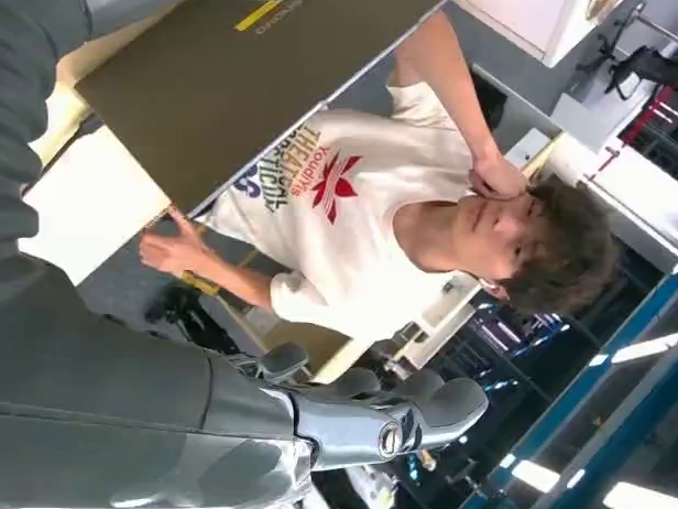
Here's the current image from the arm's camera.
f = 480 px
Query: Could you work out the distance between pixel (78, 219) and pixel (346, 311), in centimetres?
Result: It's about 48.7 cm.
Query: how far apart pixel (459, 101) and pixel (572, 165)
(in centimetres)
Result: It comes to 278.3 cm.
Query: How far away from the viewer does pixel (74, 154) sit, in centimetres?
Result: It's roughly 53.6 cm from the lens.
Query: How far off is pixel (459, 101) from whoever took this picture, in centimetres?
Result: The depth is 71.9 cm.
